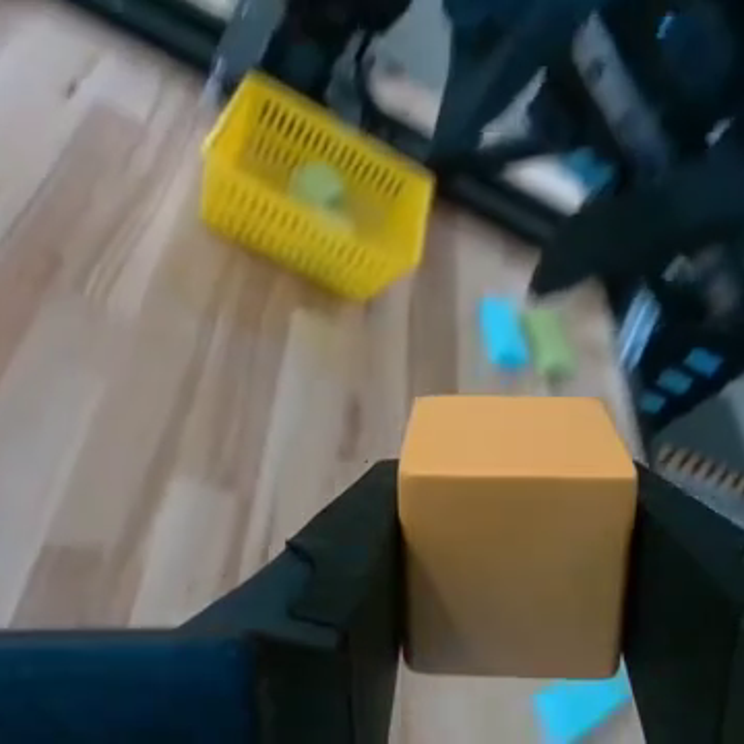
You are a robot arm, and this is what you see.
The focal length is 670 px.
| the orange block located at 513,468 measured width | 1.1 in |
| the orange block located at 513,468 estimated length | 1.6 in |
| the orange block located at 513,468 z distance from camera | 3.4 in |
